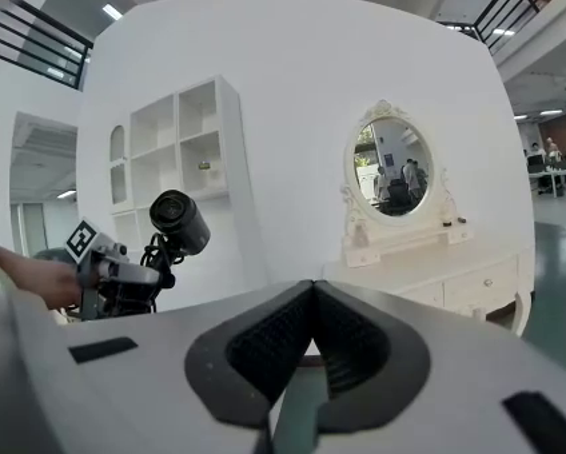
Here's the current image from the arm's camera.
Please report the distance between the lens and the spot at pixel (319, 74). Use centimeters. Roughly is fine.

97 cm

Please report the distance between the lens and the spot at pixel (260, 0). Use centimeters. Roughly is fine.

95 cm

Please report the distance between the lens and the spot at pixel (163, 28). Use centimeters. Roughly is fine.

116 cm

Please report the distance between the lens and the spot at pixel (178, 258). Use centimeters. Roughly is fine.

36 cm

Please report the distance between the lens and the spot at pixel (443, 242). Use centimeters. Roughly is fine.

91 cm

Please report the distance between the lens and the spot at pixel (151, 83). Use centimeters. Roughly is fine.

126 cm

